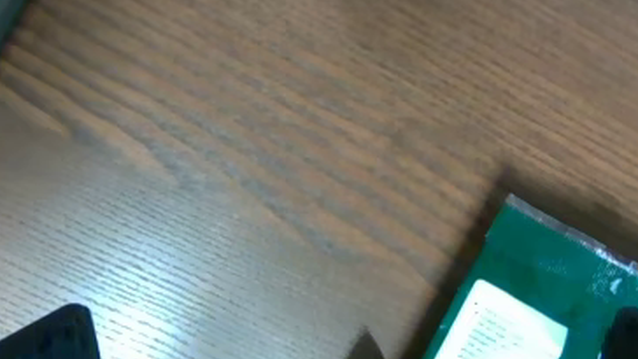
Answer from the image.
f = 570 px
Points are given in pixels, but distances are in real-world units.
The Euclidean distance from the point at <500, 132> to the point at <468, 268> measures 7.8 cm.
The segment joining the point at <162, 218> and the point at <16, 218> has a length of 7.4 cm.
In this image, the depth of the point at <237, 319> is roughly 31.5 cm.
The estimated depth of the point at <468, 268> from the camera is 31.8 cm.
In this image, the depth of the point at <16, 218> is roughly 30.4 cm.
The distance from the camera to the point at <500, 132> is 31.0 cm.
The straight-line distance between the point at <237, 319> and the point at <451, 32> is 19.4 cm.
In camera coordinates, the point at <23, 281> has a depth of 30.8 cm.
